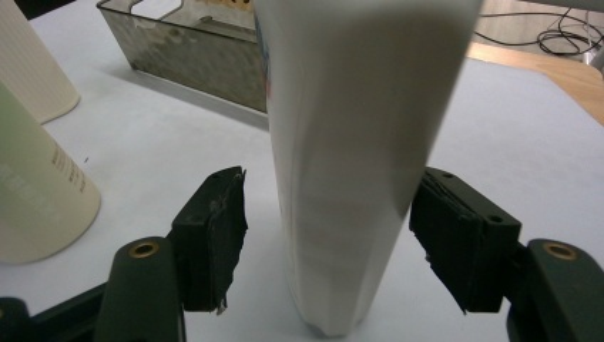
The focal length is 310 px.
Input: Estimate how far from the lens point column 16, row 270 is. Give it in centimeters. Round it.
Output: 22
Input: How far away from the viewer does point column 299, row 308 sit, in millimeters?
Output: 184
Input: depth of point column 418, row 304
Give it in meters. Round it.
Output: 0.20
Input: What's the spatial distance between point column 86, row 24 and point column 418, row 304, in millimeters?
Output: 578
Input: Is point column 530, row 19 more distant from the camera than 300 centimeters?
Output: no
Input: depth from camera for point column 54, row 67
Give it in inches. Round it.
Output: 12
